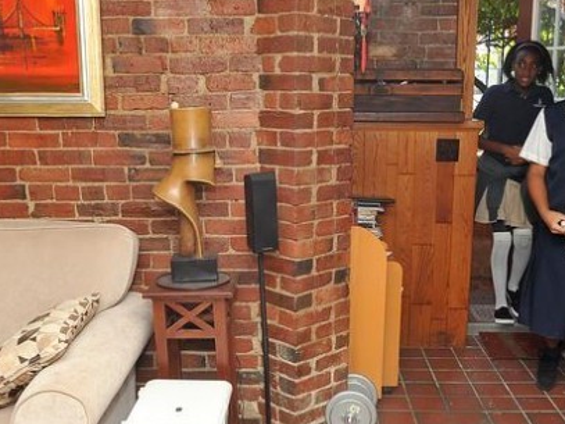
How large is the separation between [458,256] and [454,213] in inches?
8.8

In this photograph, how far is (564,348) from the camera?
3699 mm

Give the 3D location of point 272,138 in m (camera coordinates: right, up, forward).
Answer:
(-0.04, 0.27, 2.58)

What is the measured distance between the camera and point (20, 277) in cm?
241

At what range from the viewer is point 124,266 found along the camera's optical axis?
8.21 ft

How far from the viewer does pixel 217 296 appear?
2.32 meters

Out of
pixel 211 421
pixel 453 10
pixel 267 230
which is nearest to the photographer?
pixel 211 421

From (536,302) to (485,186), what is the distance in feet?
3.73

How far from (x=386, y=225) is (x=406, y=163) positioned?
12.7 inches

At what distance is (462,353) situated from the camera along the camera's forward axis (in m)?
3.58

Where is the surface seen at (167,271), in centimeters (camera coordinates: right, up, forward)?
(-47, -25, 278)

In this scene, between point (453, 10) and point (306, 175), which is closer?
point (306, 175)

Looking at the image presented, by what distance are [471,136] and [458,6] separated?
110cm

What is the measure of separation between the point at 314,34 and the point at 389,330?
134 cm

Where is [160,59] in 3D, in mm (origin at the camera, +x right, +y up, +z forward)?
(-467, 581, 2591)

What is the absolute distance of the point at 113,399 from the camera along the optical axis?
2.12 m

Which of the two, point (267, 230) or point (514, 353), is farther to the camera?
point (514, 353)

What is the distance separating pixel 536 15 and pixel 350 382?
13.9 feet

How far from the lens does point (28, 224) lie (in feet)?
8.38

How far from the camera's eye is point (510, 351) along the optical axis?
11.9 ft

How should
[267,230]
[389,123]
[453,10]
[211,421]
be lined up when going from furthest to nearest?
1. [453,10]
2. [389,123]
3. [267,230]
4. [211,421]

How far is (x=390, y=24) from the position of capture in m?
4.16

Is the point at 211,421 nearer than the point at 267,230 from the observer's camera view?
Yes
